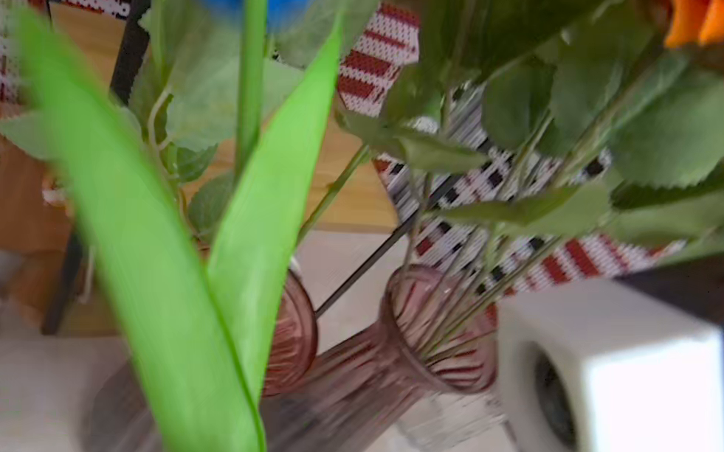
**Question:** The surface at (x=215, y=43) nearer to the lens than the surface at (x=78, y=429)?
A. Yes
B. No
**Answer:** A. Yes

